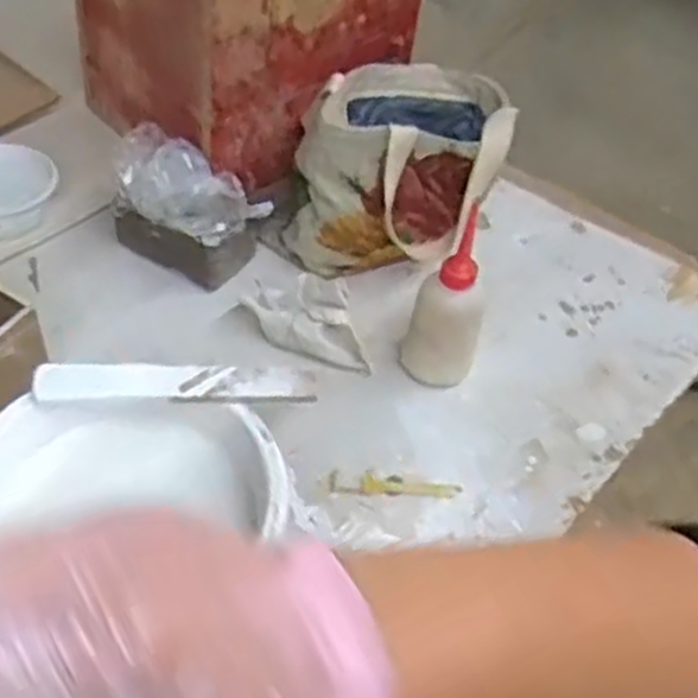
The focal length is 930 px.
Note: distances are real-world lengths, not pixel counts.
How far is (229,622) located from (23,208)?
71.1 cm

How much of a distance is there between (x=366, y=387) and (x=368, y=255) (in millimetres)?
141

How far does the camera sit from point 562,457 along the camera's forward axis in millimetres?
757

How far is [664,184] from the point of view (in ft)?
6.01

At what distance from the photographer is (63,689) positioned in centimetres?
21.0

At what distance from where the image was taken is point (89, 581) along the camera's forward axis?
21.9cm

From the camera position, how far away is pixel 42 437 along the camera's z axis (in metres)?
0.66

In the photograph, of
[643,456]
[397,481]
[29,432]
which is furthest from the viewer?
[643,456]

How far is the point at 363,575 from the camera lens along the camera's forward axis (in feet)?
0.91

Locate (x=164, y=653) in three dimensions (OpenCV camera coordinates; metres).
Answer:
(-0.043, 0.071, 0.214)

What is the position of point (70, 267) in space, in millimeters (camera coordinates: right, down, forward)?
(-260, -76, 861)

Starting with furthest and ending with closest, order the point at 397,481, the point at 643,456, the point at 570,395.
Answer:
1. the point at 643,456
2. the point at 570,395
3. the point at 397,481

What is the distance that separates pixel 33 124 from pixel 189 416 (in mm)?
507

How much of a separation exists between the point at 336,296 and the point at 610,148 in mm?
1303

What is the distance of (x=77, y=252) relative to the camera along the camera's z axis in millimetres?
872

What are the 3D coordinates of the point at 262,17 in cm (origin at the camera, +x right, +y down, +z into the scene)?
(-7.4, -28.5, 80.2)

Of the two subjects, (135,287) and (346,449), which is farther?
(135,287)

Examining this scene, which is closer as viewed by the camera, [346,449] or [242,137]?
[346,449]

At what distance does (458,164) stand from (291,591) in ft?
2.09

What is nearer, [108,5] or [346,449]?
[346,449]

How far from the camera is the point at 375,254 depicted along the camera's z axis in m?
0.87

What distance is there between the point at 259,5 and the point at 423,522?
451 millimetres

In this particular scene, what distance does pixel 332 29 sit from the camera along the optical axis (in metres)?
0.87
